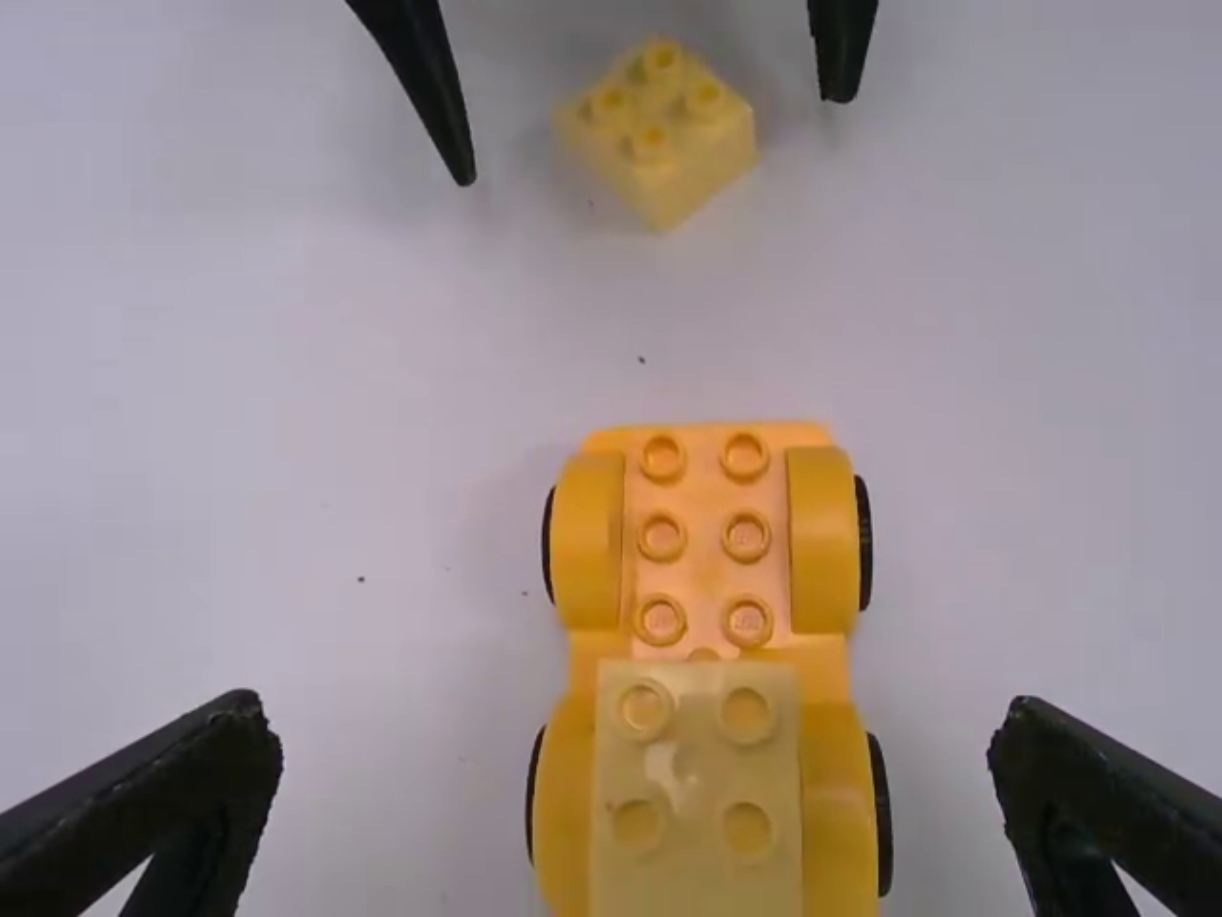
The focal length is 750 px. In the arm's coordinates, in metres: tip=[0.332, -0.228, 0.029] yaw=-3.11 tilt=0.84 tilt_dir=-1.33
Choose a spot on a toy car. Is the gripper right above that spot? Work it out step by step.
Toy car: at (707, 782)
Spot straight below the gripper: (664, 737)
Error right in the picture ≈ 0.006 m
Error up in the picture ≈ -0.007 m
Picture right, in the arm's axes = (cos(yaw), sin(yaw)) = (cos(-3.11), sin(-3.11)) = (-1.000, -0.032)
Picture up, in the arm's axes = (-sin(yaw), cos(yaw)) = (0.032, -1.000)
Move = error right × picture right + error up × picture up = 0.006 × (-1.000, -0.032) + (-0.007) × (0.032, -1.000) = (-0.006, 0.007) m
New position = tip + move = (0.332, -0.228) + (-0.006, 0.007) = (0.326, -0.221) m
Length of the move = √((-0.006)² + 0.007²) = 0.009 m
Lined up (within 0.02 m)? 0.009 < 0.02, so yes
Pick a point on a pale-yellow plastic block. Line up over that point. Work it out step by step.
Pale-yellow plastic block: at (659, 128)
Spot straight below the gripper: (664, 737)
Error right in the picture ≈ -0.002 m
Error up in the picture ≈ 0.136 m
Picture right, in the arm's axes = (cos(yaw), sin(yaw)) = (cos(-3.11), sin(-3.11)) = (-1.000, -0.032)
Picture up, in the arm's axes = (-sin(yaw), cos(yaw)) = (0.032, -1.000)
Move = error right × picture right + error up × picture up = -0.002 × (-1.000, -0.032) + 0.136 × (0.032, -1.000) = (0.006, -0.136) m
New position = tip + move = (0.332, -0.228) + (0.006, -0.136) = (0.338, -0.364) m
Length of the move = √(0.006² + (-0.136)²) = 0.136 m
Lined up to begin with (within 0.02 m)? 0.136 ≥ 0.02, so no
